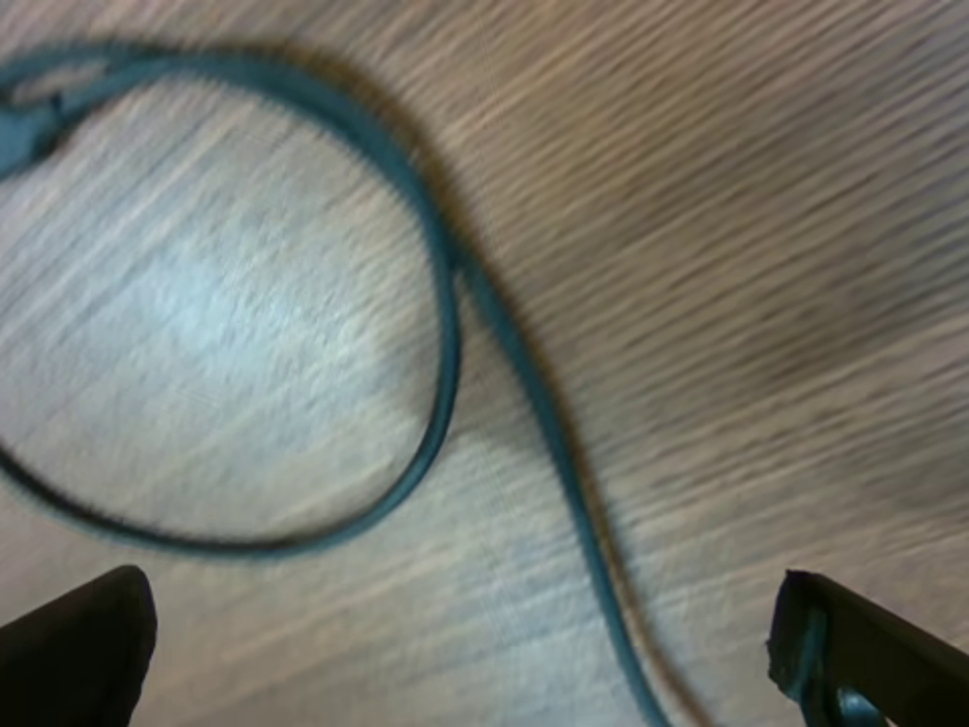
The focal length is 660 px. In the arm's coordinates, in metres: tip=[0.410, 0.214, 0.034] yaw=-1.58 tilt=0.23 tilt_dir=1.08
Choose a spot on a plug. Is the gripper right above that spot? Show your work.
Plug: pixel (5, 138)
Where the gripper would land: (516, 460)
Gap right in the picture ≈ -0.113 m
Gap up in the picture ≈ 0.063 m
Picture right, in the arm's axes = (cos(yaw), sin(yaw)) = (cos(-1.58), sin(-1.58)) = (-0.009, -1.000)
Picture up, in the arm's axes = (-sin(yaw), cos(yaw)) = (1.000, -0.009)
Move = gap right × picture right + gap up × picture up = -0.113 × (-0.009, -1.000) + 0.063 × (1.000, -0.009) = (0.064, 0.112) m
New position = tip + move = (0.410, 0.214) + (0.064, 0.112) = (0.474, 0.326) m
Distance to move = √(0.064² + 0.112²) = 0.129 m
Lined up (within 0.02 m)? 0.129 ≥ 0.02, so no
